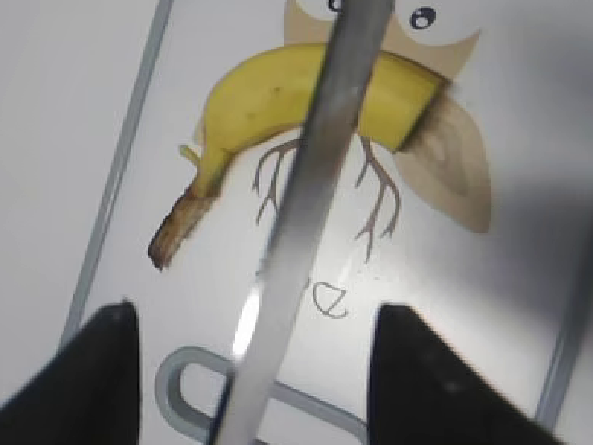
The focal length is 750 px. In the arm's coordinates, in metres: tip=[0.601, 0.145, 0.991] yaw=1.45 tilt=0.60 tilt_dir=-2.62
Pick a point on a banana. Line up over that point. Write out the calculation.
Banana: pixel (259, 99)
Going straight down, the gripper lands at: (438, 289)
Offset right in the image: about -0.070 m
Offset up in the image: about 0.082 m
Image right, in the arm's axes = (cos(yaw), sin(yaw)) = (cos(1.45), sin(1.45)) = (0.121, 0.993)
Image up, in the arm's axes = (-sin(yaw), cos(yaw)) = (-0.993, 0.121)
Move = offset right * image right + offset up * image up = -0.070 * (0.121, 0.993) + 0.082 * (-0.993, 0.121) = (-0.090, -0.060) m
Target = tip + move = (0.601, 0.145) + (-0.090, -0.060) = (0.511, 0.085) m
Length of the move = sqrt((-0.090)^2 + (-0.060)^2) = 0.108 m
Already lined up (within 0.02 m)? 0.108 >= 0.02, so no
